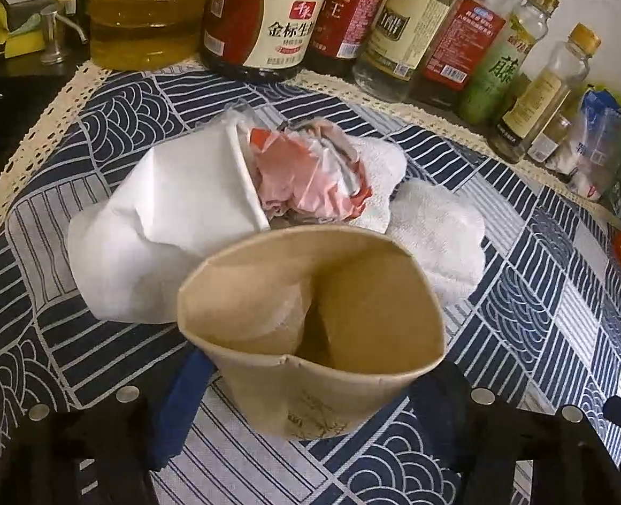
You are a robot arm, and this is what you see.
[request] depth from camera for the surface at x=561, y=226
(A) 67.3 cm (B) 31.9 cm
[reply] B
[request] depth from camera for the surface at x=223, y=143
(A) 10.7 cm (B) 34.2 cm (C) 19.1 cm (D) 6.0 cm
[reply] A
[request] How far does the camera sit from the surface at x=458, y=102?
(A) 8.4 cm (B) 34.5 cm (C) 70.1 cm (D) 17.0 cm
[reply] B
[request] Please report the distance between the lens and the surface at x=313, y=500.
(A) 2.7 cm (B) 12.5 cm (C) 1.2 cm (D) 5.8 cm
[reply] B
[request] Is the surface at x=324, y=142 out past 6 cm from the camera?
(A) No (B) Yes
[reply] B
[request] Distance of the surface at x=559, y=317 from the lens?
(A) 63.1 cm (B) 38.8 cm (C) 23.9 cm
[reply] C
[request] I want to know how far the surface at x=53, y=288 is from the surface at x=559, y=317.
(A) 68.5 cm (B) 38.3 cm
[reply] B
[request] Where along the depth axis is the surface at x=53, y=288, counting from the camera?
(A) 13.4 cm (B) 27.6 cm
[reply] A
